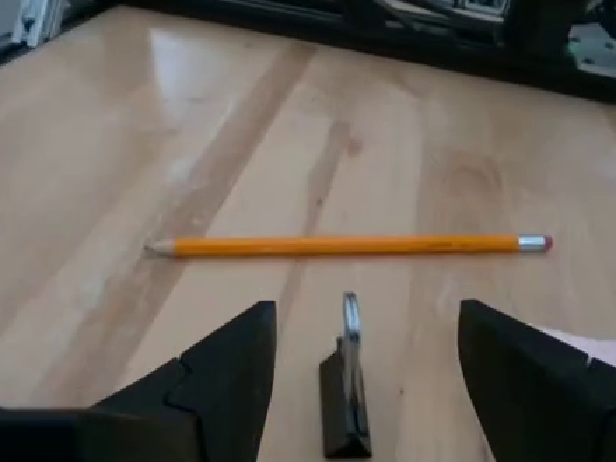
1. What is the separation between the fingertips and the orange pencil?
About 3.7 inches
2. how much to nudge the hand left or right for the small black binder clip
0.1 inches to the left
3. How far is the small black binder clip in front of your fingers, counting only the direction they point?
About 0.9 inches
